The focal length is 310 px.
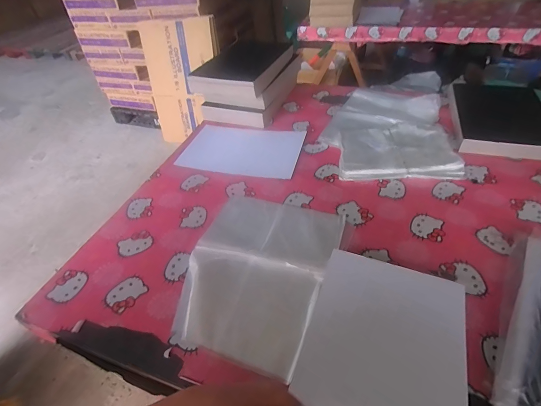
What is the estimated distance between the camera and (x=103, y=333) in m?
0.618

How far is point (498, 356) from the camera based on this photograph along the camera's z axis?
0.507 m

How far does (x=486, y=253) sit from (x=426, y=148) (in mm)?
372

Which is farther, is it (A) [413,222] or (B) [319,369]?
(A) [413,222]

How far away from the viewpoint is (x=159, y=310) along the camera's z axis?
2.088ft

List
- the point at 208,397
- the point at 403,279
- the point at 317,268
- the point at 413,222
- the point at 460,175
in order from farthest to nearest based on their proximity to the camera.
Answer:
the point at 460,175 > the point at 413,222 > the point at 317,268 > the point at 403,279 > the point at 208,397

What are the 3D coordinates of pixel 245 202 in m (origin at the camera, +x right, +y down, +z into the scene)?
(-0.068, -0.001, 0.854)

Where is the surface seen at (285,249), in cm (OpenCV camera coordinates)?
(3.5, 10.6, 72.2)

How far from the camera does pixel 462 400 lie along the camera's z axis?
1.545 ft

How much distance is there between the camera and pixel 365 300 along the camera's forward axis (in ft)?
1.974

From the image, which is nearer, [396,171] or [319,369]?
[319,369]

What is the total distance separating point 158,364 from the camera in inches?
22.11

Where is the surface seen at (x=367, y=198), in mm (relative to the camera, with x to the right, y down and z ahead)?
(261, -12, 841)

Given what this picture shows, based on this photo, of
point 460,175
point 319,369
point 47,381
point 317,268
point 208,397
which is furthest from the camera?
point 47,381

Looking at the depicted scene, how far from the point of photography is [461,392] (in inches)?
18.81

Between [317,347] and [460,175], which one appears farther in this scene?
[460,175]

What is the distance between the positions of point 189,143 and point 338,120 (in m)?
0.545

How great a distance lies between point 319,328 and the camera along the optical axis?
581mm

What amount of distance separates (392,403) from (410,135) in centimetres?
76.9

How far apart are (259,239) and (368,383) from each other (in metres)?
0.364

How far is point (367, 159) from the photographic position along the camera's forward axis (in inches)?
36.76

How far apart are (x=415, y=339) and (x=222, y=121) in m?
0.934

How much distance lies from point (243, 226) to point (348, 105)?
74.7 cm
